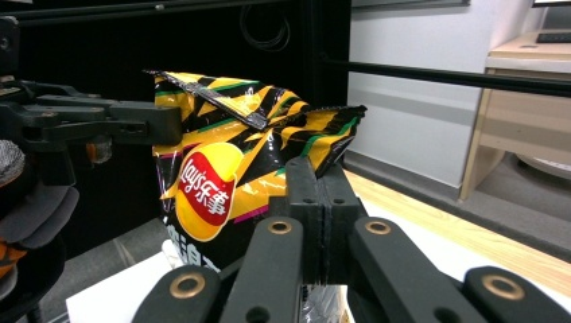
The spot at pixel (x=369, y=250) is at a depth of 2.4 inches.
Looking at the spot at pixel (x=164, y=163) and the spot at pixel (x=307, y=49), the one further back is the spot at pixel (x=307, y=49).
The photo places the spot at pixel (x=140, y=205) at a depth of 54.2 inches.
From the lens, the spot at pixel (x=371, y=285) is about 2.5 inches away.
The distance from the camera to the spot at pixel (x=39, y=90) is 7.4 inches.
From where the picture was taken, the spot at pixel (x=416, y=195) is about 62.0 inches away.
